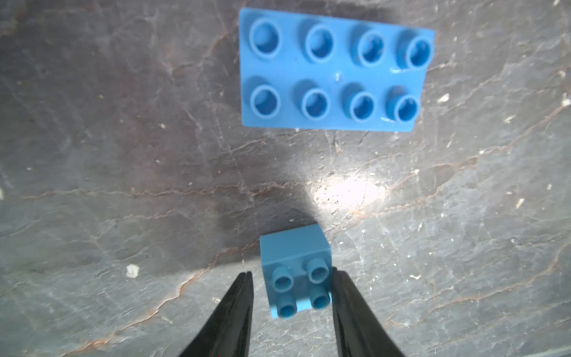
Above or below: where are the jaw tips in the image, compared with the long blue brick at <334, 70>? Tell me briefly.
The jaw tips appear below the long blue brick at <334, 70> in the image.
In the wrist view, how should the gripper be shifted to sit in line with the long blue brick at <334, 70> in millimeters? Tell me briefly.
That's 15 mm to the right and 87 mm up.
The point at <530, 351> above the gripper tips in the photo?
No.
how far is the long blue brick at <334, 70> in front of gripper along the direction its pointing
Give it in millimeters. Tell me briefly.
The long blue brick at <334, 70>: 9 mm.
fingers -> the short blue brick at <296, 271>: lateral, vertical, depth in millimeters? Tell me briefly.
Roughly 4 mm to the right, 12 mm up and 2 mm back.
